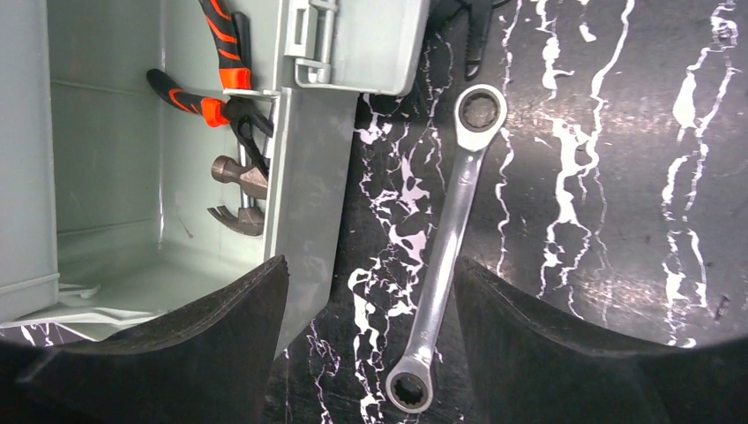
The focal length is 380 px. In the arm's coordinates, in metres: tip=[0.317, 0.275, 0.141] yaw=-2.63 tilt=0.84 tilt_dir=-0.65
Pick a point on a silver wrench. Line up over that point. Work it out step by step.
Silver wrench: pixel (482, 102)
Spot straight below the gripper: (434, 221)
Gap right in the image ≈ 0.031 m
Gap up in the image ≈ 0.078 m
Image right, in the arm's axes = (cos(yaw), sin(yaw)) = (cos(-2.63), sin(-2.63)) = (-0.872, -0.490)
Image up, in the arm's axes = (-sin(yaw), cos(yaw)) = (0.490, -0.872)
Move = gap right × image right + gap up × image up = 0.031 × (-0.872, -0.490) + 0.078 × (0.490, -0.872) = (0.011, -0.083) m
New position = tip + move = (0.317, 0.275) + (0.011, -0.083) = (0.328, 0.192) m
Length of the move = √(0.011² + (-0.083)²) = 0.084 m
Lined up to begin with (within 0.02 m)? 0.084 ≥ 0.02, so no
